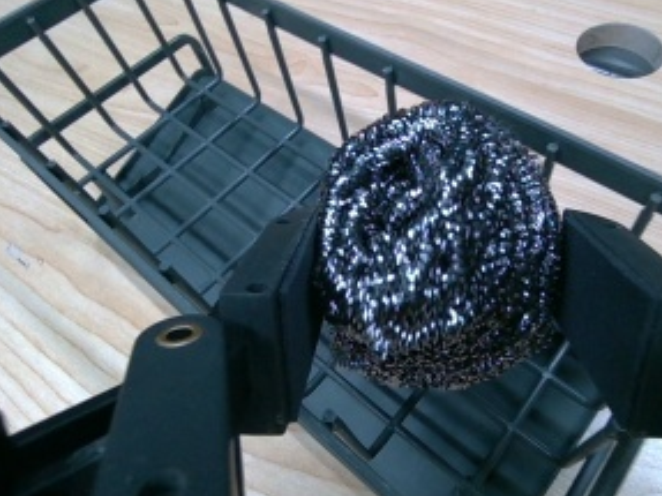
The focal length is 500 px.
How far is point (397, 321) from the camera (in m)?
0.09
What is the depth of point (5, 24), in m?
0.17
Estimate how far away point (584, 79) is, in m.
0.28
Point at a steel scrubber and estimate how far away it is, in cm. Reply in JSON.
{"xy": [437, 259], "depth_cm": 8.7}
